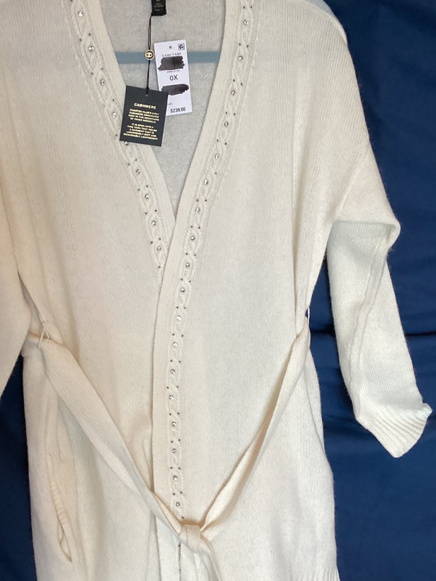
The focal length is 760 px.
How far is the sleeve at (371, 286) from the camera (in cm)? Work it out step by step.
Edges: (355, 175), (402, 454)
Physical size ≈ 34.1 cm
Apparent size = √((402 − 355)² + (454 − 175)²) = 283 px
Distance from the camera = focal length × physical size / apparent size = 760 × 34.1 / 283 = 91.6 cm
